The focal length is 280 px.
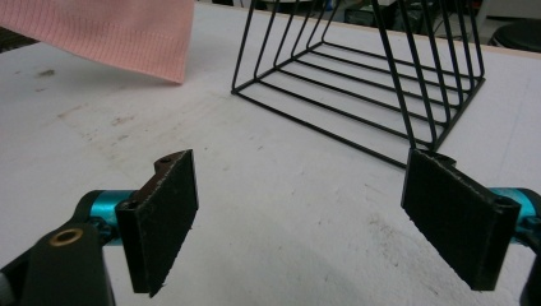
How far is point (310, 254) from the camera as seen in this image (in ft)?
0.494

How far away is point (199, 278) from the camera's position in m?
0.145

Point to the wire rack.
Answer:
(375, 70)

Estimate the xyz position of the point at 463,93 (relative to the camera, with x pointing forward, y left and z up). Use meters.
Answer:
(0.253, -0.179, 0.055)

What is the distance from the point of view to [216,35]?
43.6 centimetres

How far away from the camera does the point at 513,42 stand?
2.662ft

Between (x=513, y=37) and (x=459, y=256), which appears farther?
(x=513, y=37)

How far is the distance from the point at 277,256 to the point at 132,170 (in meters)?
0.134

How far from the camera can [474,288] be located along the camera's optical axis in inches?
2.75

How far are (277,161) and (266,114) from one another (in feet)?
0.210

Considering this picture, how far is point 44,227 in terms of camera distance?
179 mm

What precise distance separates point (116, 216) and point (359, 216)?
13.7 cm

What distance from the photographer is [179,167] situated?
3.55 inches

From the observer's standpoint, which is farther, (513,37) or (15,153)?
(513,37)

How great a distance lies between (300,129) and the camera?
0.233 m

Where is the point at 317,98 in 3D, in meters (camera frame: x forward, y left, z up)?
(0.267, -0.046, 0.053)

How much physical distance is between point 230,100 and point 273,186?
12.6 cm

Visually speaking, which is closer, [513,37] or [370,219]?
[370,219]
